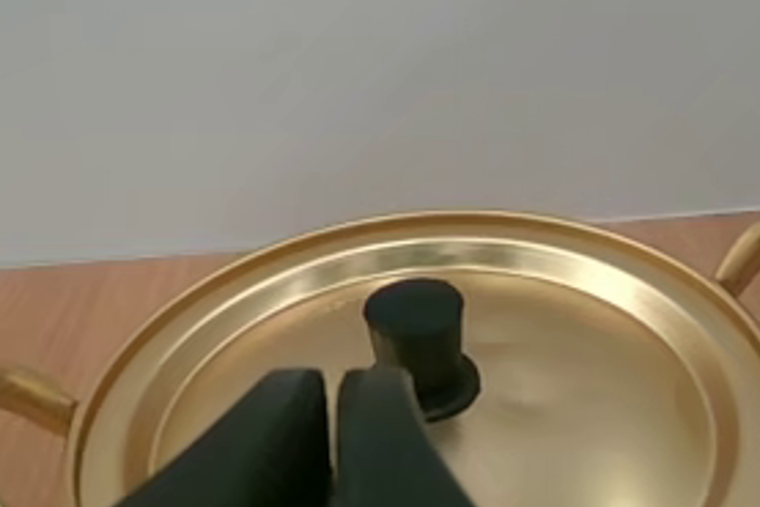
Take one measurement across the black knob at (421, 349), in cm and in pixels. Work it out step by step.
Real size ≈ 3.3 cm
Edges: (407, 281), (437, 421)
Apparent size = √((437 − 407)² + (421 − 281)²) = 143 px
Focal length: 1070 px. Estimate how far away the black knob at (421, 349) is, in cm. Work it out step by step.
Distance from the camera = focal length × real size / apparent size = 1070 × 3.3 / 143 = 24.7 cm
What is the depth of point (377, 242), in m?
0.318
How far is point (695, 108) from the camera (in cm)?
43.2
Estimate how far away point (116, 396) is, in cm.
26.1
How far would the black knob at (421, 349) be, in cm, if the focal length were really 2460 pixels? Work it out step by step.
Distance from the camera = focal length × real size / apparent size = 2460 × 3.3 / 143 = 56.8 cm
